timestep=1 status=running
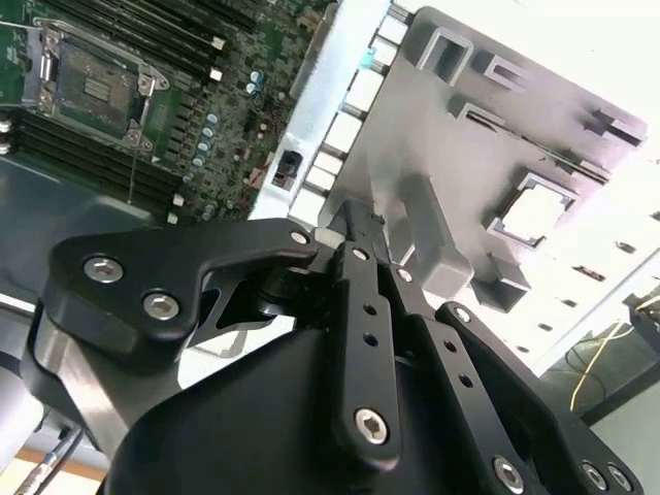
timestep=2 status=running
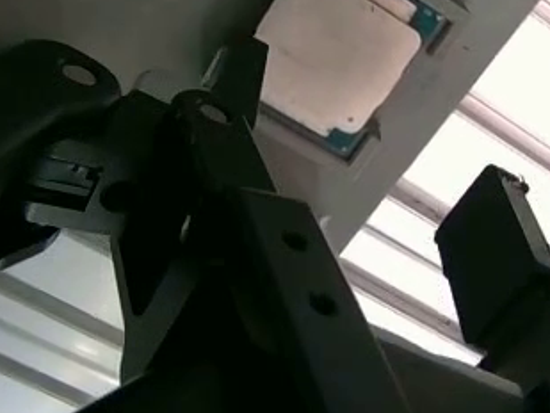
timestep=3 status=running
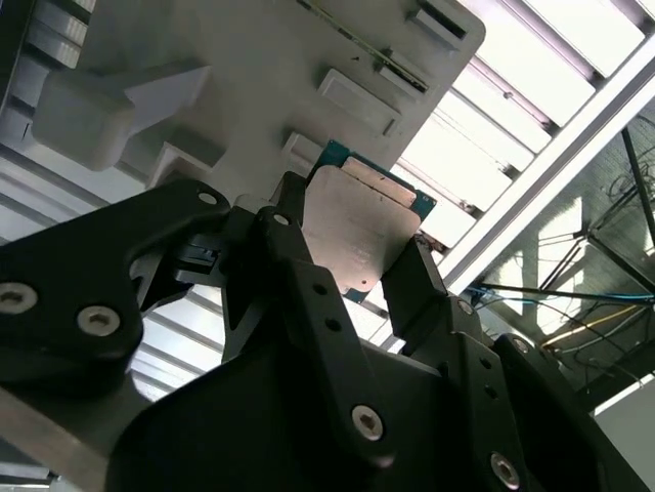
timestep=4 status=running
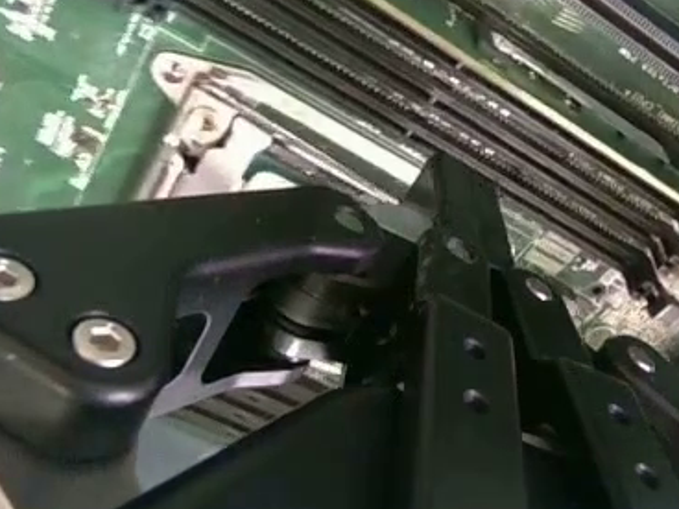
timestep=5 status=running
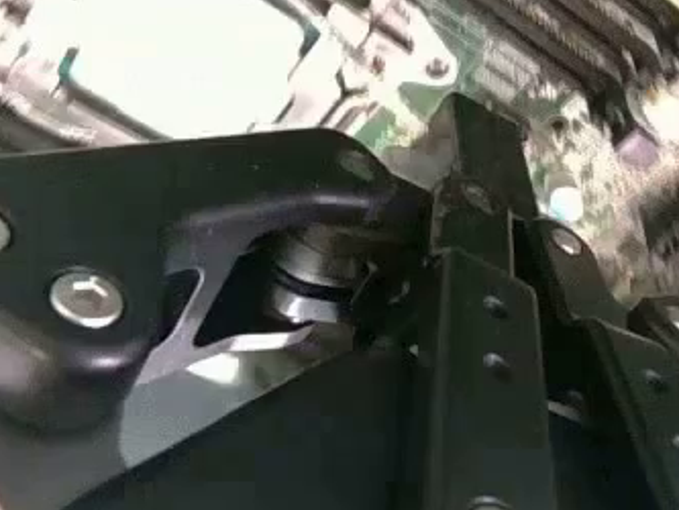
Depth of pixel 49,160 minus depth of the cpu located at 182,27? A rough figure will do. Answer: -8 centimeters.
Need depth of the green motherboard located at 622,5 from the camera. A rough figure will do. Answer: 16 centimeters.
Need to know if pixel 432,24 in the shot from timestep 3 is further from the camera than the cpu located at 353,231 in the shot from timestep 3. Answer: Yep.
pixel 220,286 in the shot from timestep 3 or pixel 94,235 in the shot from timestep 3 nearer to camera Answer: Pixel 94,235 in the shot from timestep 3.
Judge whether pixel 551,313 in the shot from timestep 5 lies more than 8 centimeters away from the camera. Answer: Yep.
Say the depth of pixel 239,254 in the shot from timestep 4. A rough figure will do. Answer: 10 centimeters.
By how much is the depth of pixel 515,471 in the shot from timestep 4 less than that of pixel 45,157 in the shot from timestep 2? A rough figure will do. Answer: 3 centimeters.
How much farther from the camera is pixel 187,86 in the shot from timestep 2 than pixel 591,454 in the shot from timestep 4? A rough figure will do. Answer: 5 centimeters.
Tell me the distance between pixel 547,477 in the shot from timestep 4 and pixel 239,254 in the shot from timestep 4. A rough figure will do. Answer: 5 centimeters.
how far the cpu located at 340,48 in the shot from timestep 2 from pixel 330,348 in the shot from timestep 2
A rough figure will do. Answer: 14 centimeters.
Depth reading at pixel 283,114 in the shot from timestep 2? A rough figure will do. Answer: 22 centimeters.
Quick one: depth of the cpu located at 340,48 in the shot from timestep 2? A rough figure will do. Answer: 20 centimeters.
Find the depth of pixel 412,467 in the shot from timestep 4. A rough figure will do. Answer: 7 centimeters.
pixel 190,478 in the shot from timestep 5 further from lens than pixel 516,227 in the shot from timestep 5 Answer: Nope.
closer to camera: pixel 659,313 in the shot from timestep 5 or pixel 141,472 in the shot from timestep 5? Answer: Pixel 141,472 in the shot from timestep 5.
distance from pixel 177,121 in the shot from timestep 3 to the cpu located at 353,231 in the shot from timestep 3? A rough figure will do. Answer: 19 centimeters.
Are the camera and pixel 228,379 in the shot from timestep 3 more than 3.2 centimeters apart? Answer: Yep.
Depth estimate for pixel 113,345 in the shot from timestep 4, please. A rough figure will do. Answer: 8 centimeters.
